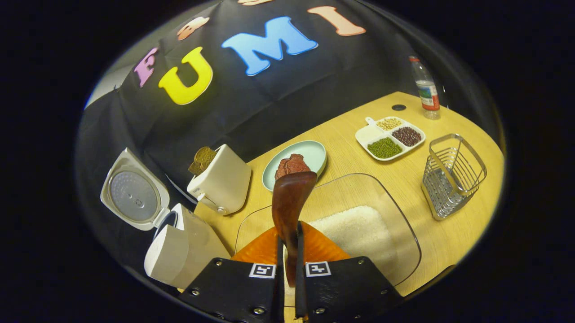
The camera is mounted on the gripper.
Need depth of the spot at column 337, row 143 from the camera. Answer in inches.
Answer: approximately 17.1 in
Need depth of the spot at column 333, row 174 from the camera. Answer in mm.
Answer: approximately 342 mm
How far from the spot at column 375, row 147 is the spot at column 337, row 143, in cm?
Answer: approximately 13.9 cm
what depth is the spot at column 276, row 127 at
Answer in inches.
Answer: approximately 25.4 in
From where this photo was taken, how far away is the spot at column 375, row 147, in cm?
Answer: approximately 31.5 cm
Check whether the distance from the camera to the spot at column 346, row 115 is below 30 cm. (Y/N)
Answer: N
